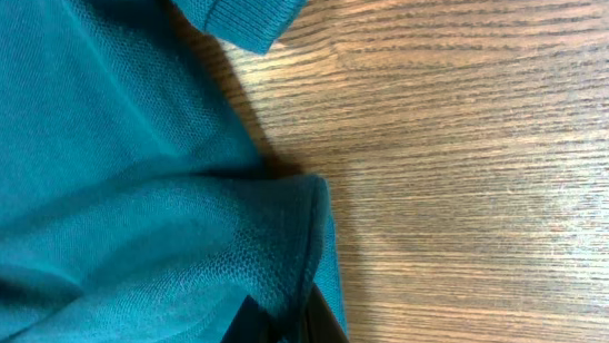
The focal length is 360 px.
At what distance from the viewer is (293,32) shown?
0.117 m

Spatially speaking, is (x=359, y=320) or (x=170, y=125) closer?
(x=170, y=125)

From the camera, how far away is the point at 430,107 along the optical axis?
0.117 metres

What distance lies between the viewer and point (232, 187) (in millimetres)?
123

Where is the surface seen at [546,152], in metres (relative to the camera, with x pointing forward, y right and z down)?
(0.115, 0.075, -0.006)

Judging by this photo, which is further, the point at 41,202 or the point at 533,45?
the point at 41,202

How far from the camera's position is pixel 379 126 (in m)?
0.123

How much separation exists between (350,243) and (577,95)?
0.087m

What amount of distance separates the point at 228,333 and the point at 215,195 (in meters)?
0.062

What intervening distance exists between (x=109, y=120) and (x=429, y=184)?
12.4 cm

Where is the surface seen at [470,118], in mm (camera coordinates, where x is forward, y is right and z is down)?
(115, 52, -17)

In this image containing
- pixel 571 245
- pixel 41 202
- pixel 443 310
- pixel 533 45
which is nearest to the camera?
pixel 533 45

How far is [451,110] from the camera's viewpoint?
116 mm

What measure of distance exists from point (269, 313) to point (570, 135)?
0.338 feet

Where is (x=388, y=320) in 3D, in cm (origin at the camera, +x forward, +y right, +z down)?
(15.3, 3.5, 6.2)

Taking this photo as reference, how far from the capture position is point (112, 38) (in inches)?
4.48

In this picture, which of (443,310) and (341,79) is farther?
(443,310)

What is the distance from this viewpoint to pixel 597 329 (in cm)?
13.4

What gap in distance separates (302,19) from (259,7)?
2.0 centimetres

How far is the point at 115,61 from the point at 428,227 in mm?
123

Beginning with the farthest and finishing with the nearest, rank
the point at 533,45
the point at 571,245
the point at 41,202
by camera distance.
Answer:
the point at 41,202 → the point at 571,245 → the point at 533,45

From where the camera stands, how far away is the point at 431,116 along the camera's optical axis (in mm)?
118

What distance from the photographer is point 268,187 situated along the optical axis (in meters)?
0.123
